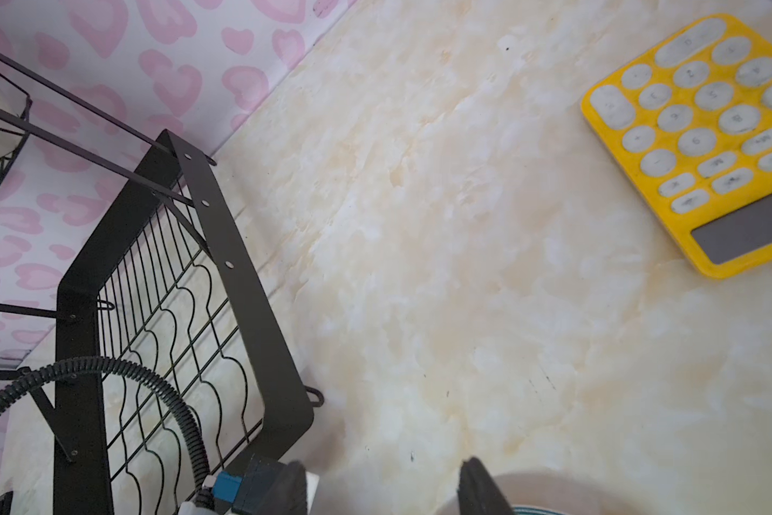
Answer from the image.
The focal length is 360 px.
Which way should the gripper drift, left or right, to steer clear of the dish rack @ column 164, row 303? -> Right.
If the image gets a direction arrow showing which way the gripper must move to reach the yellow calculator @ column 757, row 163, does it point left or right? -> Right.
